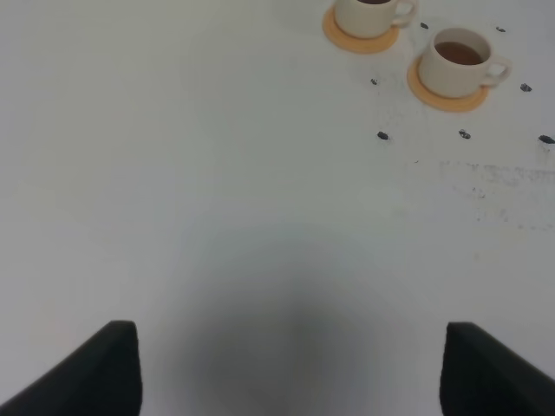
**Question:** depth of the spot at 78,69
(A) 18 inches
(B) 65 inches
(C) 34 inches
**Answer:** (A)

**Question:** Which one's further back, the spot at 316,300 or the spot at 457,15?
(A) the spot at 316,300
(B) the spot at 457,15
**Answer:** (B)

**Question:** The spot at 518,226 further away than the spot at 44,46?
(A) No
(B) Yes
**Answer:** (A)

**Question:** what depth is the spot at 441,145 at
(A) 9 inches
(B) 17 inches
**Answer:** (B)

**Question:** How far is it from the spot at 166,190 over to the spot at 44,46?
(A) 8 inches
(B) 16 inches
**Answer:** (A)

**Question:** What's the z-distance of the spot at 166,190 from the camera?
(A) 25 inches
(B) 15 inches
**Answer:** (B)

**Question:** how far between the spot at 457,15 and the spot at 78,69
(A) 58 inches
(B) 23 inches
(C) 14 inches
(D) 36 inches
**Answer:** (C)

